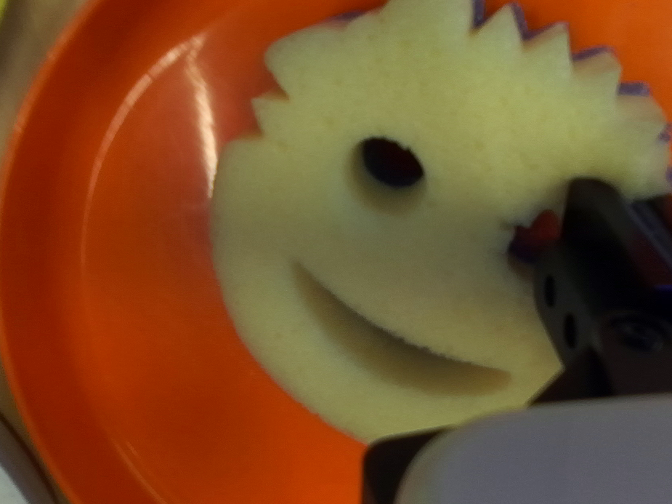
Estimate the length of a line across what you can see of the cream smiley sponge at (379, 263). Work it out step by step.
Real size: about 9.7 cm
Endpoints: (296, 399), (525, 28)
Apparent size = sqrt((525 - 296)^2 + (399 - 28)^2) = 436 px
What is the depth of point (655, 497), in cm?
7.0
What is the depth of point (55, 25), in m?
0.204
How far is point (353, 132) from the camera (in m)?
0.159
